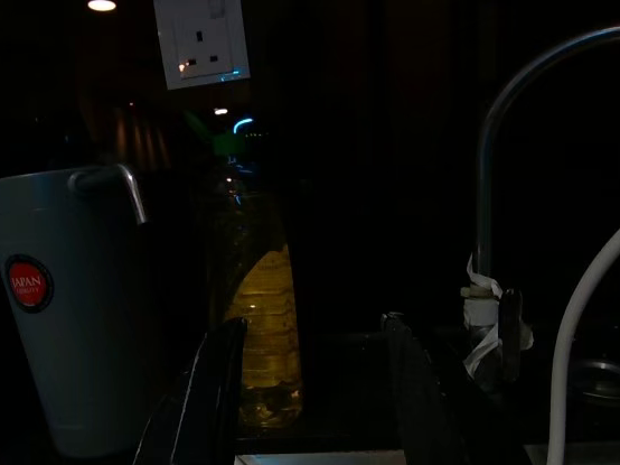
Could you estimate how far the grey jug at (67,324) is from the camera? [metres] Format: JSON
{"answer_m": 0.349}
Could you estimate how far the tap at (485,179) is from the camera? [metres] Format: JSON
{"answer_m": 0.364}
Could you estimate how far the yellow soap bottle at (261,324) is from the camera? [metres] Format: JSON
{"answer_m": 0.407}
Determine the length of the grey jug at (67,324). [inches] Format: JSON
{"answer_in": 9.2}
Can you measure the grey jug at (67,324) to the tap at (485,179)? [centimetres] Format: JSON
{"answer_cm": 35.4}
